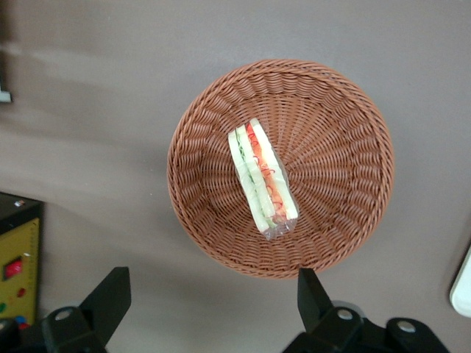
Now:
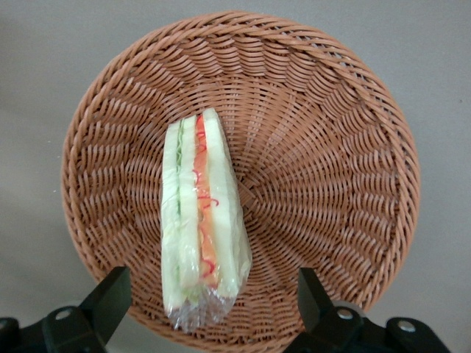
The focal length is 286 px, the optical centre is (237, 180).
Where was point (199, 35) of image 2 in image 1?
[244, 77]
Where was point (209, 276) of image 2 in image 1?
[280, 209]
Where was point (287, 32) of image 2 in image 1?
[295, 66]
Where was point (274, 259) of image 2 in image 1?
[309, 210]
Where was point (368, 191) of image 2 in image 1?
[362, 152]
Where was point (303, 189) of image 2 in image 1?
[320, 158]
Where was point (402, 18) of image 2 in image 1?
[361, 40]
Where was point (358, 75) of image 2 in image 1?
[341, 82]
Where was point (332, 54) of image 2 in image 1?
[323, 73]
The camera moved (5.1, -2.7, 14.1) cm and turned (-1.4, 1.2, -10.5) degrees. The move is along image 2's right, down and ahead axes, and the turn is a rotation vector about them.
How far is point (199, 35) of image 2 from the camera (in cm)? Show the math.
Same point in image 1: (244, 77)
Lens distortion: small
Corrected for the turn = (244, 77) rotated by (1.4, -1.2, 10.5) degrees = (258, 72)
Shift in x = 258 - 199 = 59 px
Pixels from centre = 258 - 237 = 21 px
Depth = (focal length * move right - pixels from centre * move ahead) / shift = (286 * 5.1 - 21 * 14.1) / 59 = (1458.6 - 296.1) / 59 = 1162.5 / 59 = 19.7 cm
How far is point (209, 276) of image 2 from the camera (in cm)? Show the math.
Same point in image 1: (280, 209)
Lens distortion: small
Corrected for the turn = (280, 209) rotated by (1.4, -1.2, 10.5) degrees = (268, 209)
Shift in y = 209 - 276 = -67 px
Pixels from centre = 209 - 180 = 29 px
Depth = (focal length * move down - pixels from centre * move ahead) / shift = (286 * (-2.7) - 29 * 14.1) / (-67) = (-772.2 - 408.9) / (-67) = -1181.1 / (-67) = 17.6 cm
